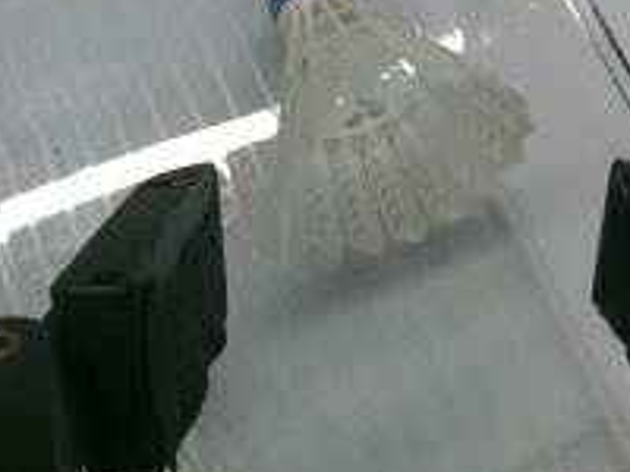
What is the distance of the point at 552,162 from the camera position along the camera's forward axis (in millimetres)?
196

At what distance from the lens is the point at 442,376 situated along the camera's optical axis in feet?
0.594

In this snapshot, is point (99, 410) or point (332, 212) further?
point (332, 212)

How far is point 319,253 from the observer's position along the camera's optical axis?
0.615 ft

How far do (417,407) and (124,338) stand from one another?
0.117m

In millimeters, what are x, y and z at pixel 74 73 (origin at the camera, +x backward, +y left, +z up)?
(-200, 68, 46)

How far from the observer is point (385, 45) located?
15.8 cm

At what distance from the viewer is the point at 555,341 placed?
18.3 cm

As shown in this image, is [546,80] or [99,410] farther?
[546,80]

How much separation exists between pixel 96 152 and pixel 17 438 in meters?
0.142

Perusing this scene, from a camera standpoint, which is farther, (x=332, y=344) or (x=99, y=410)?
(x=332, y=344)

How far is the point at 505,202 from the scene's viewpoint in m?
0.193

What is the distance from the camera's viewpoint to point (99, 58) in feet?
0.661

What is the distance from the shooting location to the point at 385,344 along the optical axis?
183mm

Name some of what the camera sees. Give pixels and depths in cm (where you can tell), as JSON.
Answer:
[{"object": "white shuttlecock", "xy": [376, 111]}, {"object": "tray", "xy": [14, 51], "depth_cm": 20.2}]

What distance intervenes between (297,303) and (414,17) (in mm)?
95

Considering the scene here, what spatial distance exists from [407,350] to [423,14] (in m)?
0.102

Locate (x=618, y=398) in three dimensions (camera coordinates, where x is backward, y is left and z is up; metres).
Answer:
(-0.180, -0.083, -0.044)
